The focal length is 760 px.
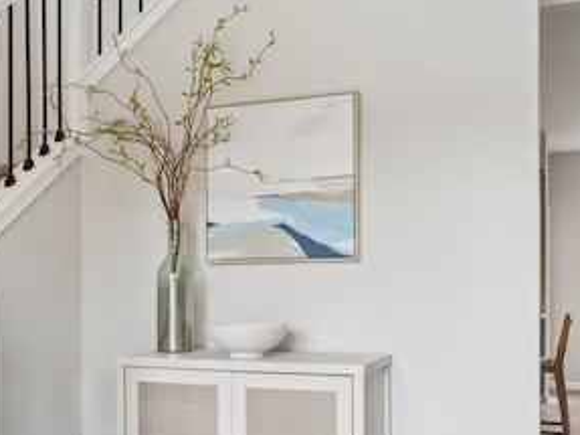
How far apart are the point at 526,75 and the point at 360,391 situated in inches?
46.6

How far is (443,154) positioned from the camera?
2.70 metres

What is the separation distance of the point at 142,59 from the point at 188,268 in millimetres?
905

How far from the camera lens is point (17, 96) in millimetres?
4175

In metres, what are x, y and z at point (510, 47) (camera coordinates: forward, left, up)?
(2.65, -0.73, 0.56)

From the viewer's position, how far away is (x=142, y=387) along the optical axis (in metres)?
2.59

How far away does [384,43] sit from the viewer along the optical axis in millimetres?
2828

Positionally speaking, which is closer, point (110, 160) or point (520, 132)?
point (520, 132)

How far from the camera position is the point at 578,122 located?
738cm

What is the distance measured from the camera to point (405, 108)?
109 inches

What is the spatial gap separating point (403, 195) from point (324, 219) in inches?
11.8

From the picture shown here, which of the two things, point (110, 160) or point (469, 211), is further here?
point (110, 160)

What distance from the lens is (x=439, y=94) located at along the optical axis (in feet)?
8.96

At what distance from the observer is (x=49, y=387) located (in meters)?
2.88

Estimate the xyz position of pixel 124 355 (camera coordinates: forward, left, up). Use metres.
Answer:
(2.91, 0.65, -0.54)

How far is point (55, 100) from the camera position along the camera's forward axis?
3.32 m

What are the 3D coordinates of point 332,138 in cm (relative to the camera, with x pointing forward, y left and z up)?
(285, -15, 28)

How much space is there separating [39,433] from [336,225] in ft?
4.56

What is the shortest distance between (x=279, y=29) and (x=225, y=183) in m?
0.62

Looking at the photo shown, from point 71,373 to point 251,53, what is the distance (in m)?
1.48
